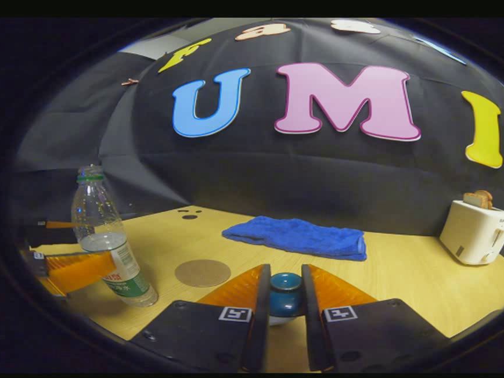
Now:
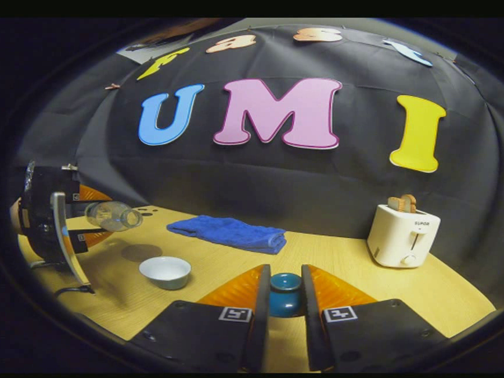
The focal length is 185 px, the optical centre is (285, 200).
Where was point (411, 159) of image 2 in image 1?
[483, 155]
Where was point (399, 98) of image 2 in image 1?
[463, 93]
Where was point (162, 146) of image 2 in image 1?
[207, 137]
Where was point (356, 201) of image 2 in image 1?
[433, 197]
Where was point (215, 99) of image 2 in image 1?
[268, 84]
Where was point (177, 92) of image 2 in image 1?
[216, 78]
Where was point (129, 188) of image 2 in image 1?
[165, 187]
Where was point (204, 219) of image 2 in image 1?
[267, 222]
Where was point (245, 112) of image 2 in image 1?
[312, 97]
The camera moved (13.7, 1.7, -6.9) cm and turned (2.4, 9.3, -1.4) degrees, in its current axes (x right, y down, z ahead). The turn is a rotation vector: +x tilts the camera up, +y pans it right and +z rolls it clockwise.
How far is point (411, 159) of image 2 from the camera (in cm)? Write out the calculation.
Match in image 1: (483, 155)
Lens distortion: too large to triangulate
Depth ≈ 46.4 cm
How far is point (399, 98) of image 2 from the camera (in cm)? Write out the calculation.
Match in image 1: (463, 93)
Lens distortion: too large to triangulate
Depth ≈ 43.6 cm
